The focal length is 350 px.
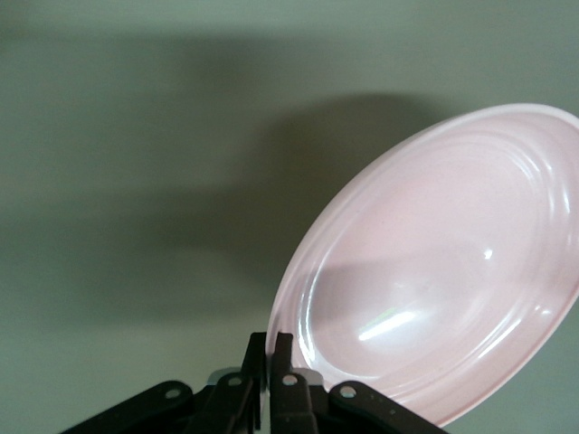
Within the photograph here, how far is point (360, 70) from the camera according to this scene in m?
0.23

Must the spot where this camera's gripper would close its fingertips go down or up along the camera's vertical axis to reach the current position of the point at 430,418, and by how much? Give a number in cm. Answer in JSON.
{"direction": "down", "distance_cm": 5.5}

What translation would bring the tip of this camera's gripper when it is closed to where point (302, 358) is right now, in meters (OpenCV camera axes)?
(0.015, 0.007, 0.011)

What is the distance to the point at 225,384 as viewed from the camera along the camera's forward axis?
116 millimetres

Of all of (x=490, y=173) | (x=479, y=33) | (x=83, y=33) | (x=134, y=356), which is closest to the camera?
(x=490, y=173)

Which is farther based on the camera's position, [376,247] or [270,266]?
[270,266]

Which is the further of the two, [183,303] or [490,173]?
[183,303]

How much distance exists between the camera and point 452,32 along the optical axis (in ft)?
0.73

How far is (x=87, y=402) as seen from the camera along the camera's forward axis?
0.35 meters

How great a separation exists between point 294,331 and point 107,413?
0.09 meters

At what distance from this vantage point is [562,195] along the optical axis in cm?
16.7

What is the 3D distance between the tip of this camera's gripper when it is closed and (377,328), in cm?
5.8

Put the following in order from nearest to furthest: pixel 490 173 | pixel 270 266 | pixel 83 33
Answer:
pixel 490 173 → pixel 83 33 → pixel 270 266

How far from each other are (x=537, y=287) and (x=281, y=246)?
172 mm

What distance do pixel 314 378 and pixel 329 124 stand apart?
16.7cm

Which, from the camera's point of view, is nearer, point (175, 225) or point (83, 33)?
point (83, 33)

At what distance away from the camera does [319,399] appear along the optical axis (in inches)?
4.50

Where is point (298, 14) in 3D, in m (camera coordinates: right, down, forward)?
(0.004, -0.122, 0.205)

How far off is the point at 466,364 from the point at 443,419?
3.6cm

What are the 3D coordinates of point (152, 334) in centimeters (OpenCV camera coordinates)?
(-12.7, 10.3, 31.7)

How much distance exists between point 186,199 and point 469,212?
0.18 meters

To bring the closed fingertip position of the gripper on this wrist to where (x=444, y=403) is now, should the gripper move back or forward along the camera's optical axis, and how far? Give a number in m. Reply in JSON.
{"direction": "forward", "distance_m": 0.043}

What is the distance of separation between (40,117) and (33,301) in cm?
15.7

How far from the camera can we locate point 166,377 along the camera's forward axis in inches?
13.72

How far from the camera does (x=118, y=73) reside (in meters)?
0.21

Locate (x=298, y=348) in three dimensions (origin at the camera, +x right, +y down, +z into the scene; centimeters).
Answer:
(0.3, 6.3, 17.2)

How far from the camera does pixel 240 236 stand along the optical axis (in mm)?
275
